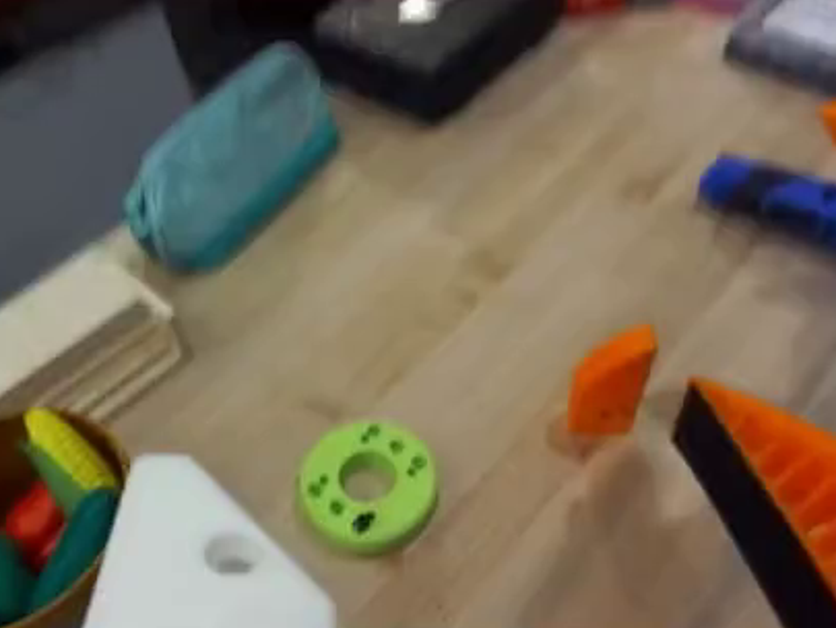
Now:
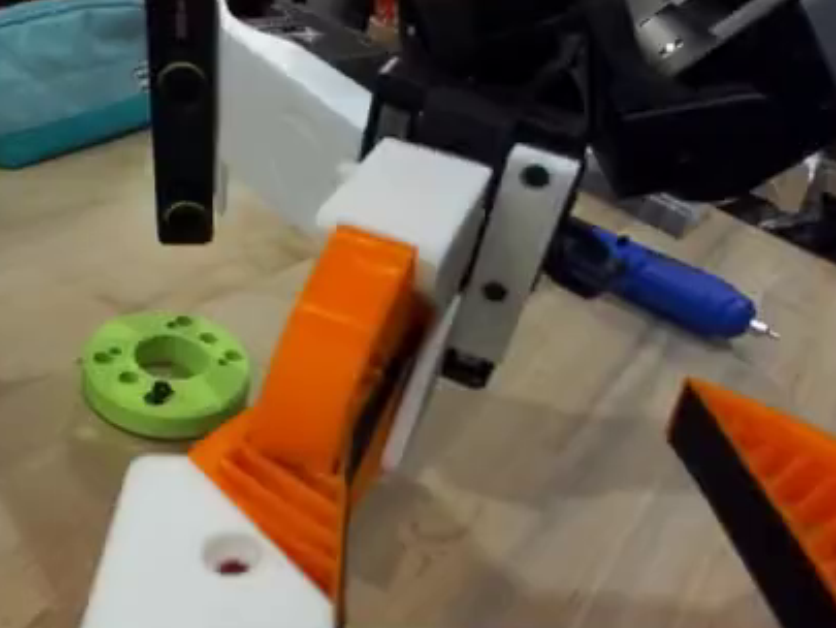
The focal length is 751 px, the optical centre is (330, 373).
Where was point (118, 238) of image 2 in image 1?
[312, 327]
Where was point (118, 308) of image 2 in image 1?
[322, 415]
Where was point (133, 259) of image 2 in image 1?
[327, 346]
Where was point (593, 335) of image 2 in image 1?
[797, 322]
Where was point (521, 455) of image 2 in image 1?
[706, 505]
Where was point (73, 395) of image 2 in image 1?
[300, 516]
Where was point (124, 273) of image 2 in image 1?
[321, 369]
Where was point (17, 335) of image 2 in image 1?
[250, 462]
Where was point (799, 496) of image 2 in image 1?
on the gripper
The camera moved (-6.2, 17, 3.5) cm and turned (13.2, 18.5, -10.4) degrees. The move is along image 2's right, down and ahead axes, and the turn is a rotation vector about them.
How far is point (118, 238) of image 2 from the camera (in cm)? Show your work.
Match in image 1: (312, 327)
Lens distortion: small
With the camera's turn undone = (312, 327) rotated by (-13.2, -18.5, 10.4) degrees = (50, 478)
Parallax in y = 478 − 238 = 240 px
Pixels from centre = 478 − 373 = 105 px
Depth = (focal length × move down − pixels from centre × move ahead) / parallax = (751 × 17 − 105 × 3.5) / 240 = (12767 − 367.5) / 240 = 12399.5 / 240 = 51.7 cm
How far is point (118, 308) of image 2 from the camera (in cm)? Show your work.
Match in image 1: (322, 415)
Lens distortion: small
With the camera's turn undone = (322, 415) rotated by (-13.2, -18.5, 10.4) degrees = (39, 577)
Parallax in y = 577 − 308 = 269 px
Pixels from centre = 577 − 373 = 204 px
Depth = (focal length × move down − pixels from centre × move ahead) / parallax = (751 × 17 − 204 × 3.5) / 269 = (12767 − 714) / 269 = 12053 / 269 = 44.8 cm
